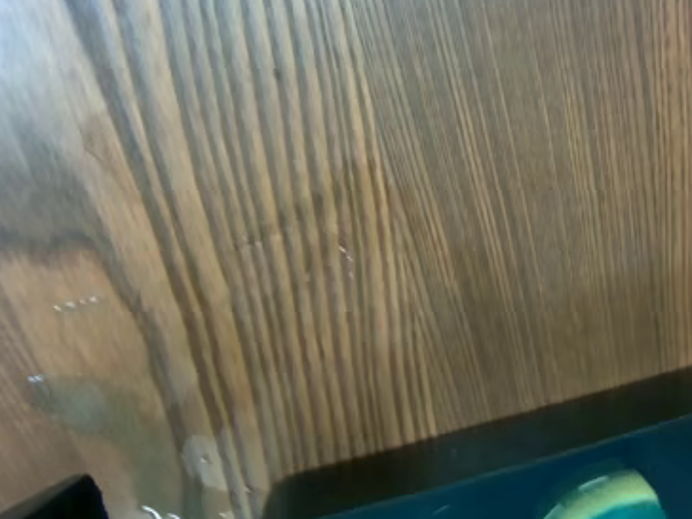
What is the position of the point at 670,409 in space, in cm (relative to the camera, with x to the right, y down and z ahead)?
(14.7, 6.8, 26.1)

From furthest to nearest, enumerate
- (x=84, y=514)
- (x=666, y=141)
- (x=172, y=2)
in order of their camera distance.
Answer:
(x=666, y=141), (x=172, y=2), (x=84, y=514)

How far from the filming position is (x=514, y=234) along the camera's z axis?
0.855 feet

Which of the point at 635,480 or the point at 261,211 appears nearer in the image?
the point at 261,211

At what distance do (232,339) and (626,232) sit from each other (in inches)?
7.02

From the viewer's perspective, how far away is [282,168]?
0.24 m

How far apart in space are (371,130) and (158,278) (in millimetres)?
101

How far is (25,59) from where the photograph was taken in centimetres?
22.4

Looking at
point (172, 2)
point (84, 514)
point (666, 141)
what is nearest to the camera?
point (84, 514)

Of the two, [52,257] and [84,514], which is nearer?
[84,514]

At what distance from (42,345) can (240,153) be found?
0.354 ft

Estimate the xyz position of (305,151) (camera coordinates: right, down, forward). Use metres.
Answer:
(-0.015, -0.041, 0.242)

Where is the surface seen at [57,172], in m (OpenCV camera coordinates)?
(-0.102, -0.031, 0.235)

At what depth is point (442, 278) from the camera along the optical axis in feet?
0.86

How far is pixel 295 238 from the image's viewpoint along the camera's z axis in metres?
0.25

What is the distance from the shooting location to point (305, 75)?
234mm

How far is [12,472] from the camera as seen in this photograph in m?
0.27

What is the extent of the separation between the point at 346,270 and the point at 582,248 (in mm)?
106

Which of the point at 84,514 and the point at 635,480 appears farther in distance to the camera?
the point at 635,480

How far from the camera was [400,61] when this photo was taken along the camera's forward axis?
236 mm

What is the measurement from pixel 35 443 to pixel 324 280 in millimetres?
136

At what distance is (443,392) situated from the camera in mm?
279

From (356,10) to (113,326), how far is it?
15.3cm
